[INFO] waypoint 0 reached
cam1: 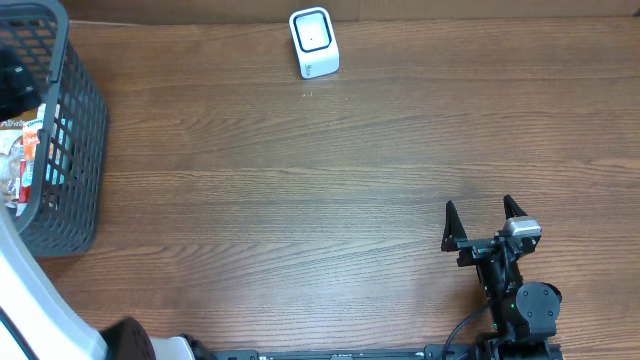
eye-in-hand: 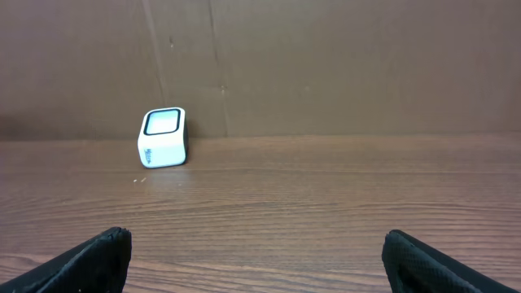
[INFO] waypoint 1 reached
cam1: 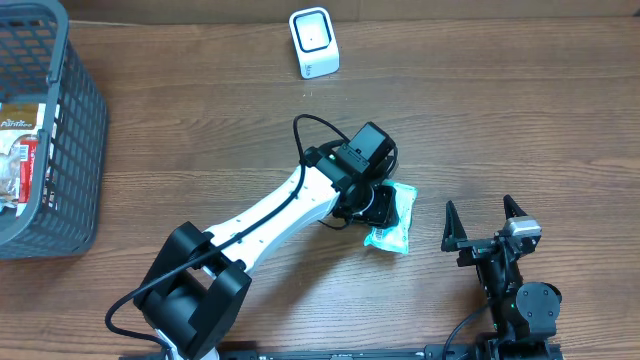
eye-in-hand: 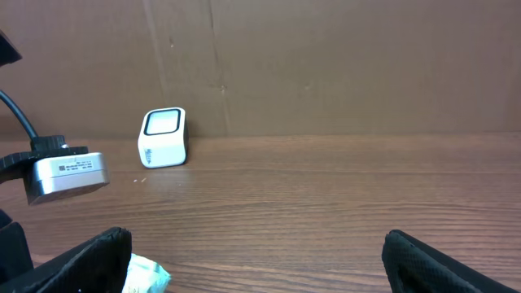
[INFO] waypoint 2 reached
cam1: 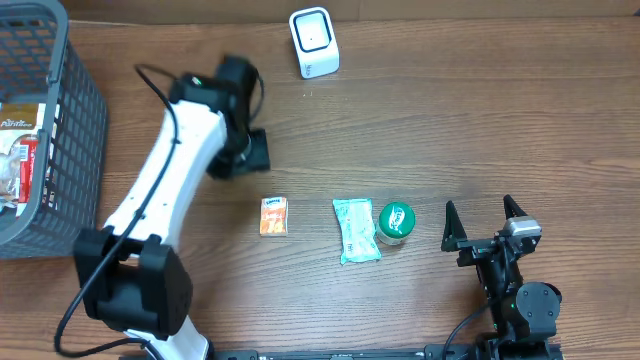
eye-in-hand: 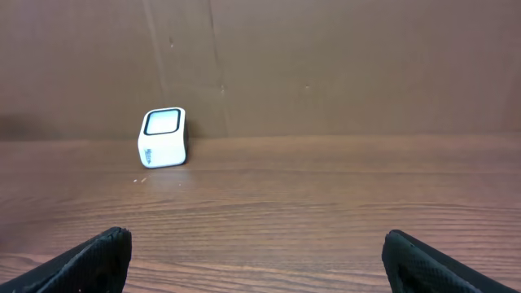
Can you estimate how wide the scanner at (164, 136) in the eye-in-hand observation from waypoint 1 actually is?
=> 9.5 centimetres
